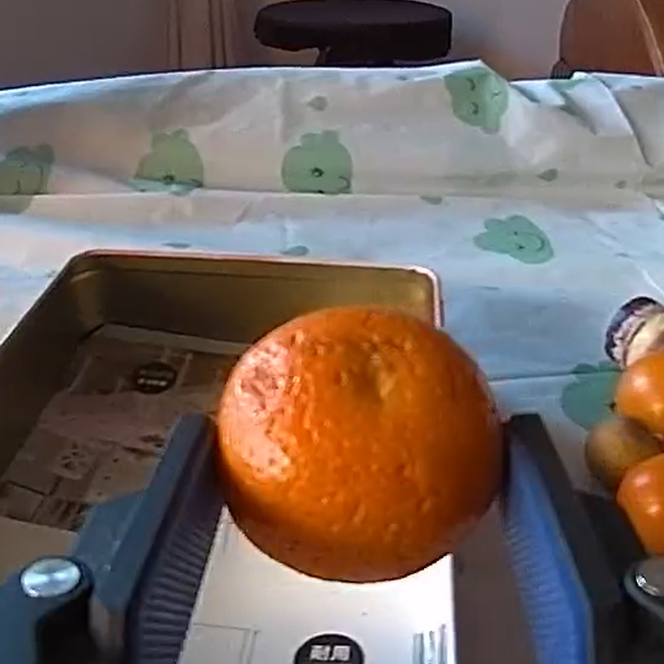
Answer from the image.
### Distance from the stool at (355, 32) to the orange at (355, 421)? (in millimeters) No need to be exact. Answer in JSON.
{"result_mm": 2051}

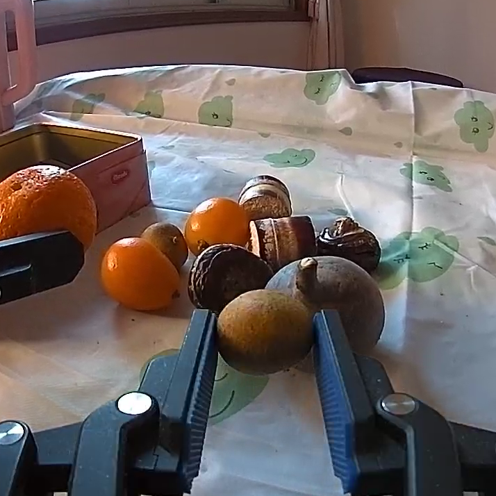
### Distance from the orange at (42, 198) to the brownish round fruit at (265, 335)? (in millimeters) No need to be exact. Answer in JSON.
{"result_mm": 86}

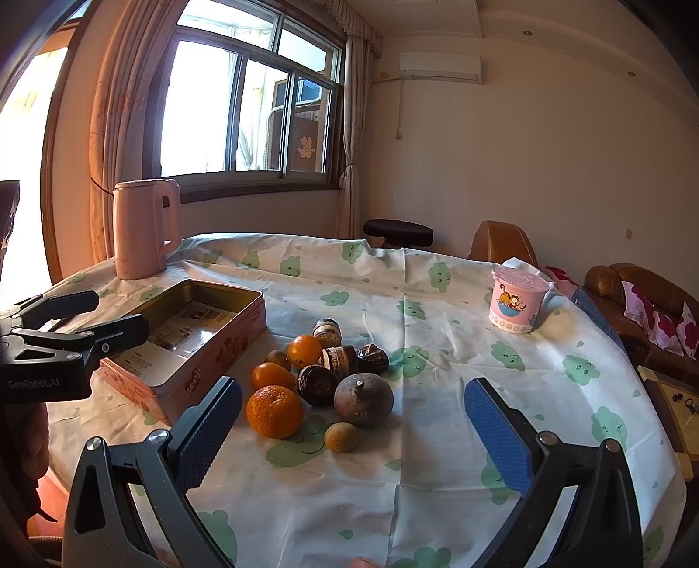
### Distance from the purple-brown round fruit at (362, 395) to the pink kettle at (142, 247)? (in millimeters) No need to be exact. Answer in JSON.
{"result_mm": 551}

